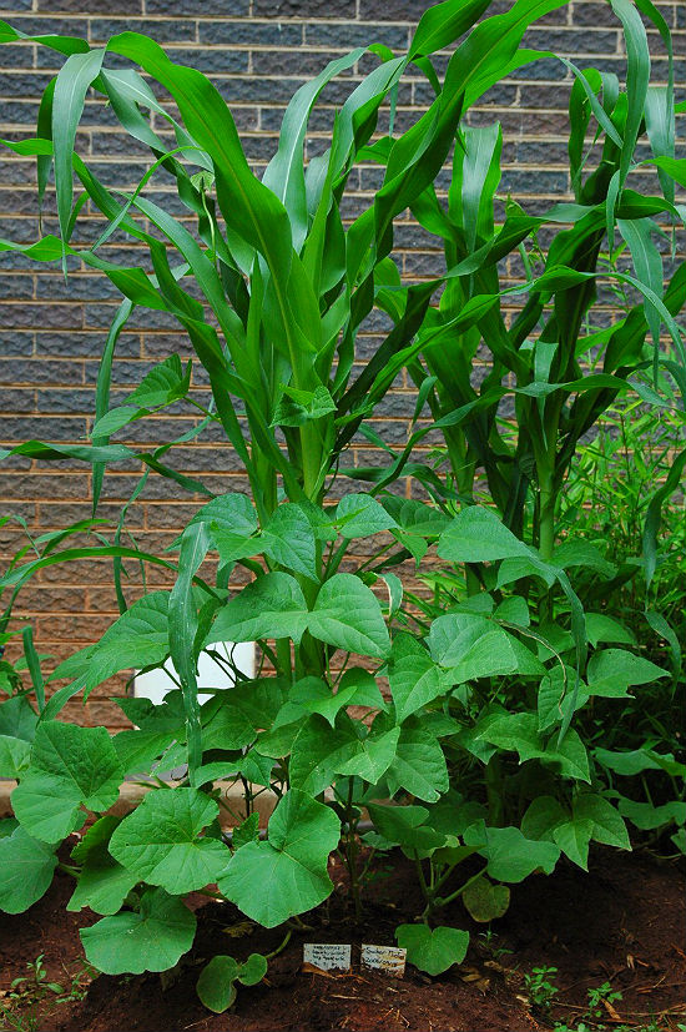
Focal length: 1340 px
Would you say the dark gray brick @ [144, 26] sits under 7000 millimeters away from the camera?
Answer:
yes
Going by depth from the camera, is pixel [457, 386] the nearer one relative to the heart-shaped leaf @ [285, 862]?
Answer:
no
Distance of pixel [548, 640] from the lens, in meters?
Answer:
About 2.117 meters.
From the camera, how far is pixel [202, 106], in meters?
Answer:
I'd estimate 1.883 meters.
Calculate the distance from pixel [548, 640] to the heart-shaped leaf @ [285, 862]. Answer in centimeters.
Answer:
About 58.6 centimeters apart.
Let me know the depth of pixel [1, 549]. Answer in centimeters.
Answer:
380.7 centimeters, roughly.
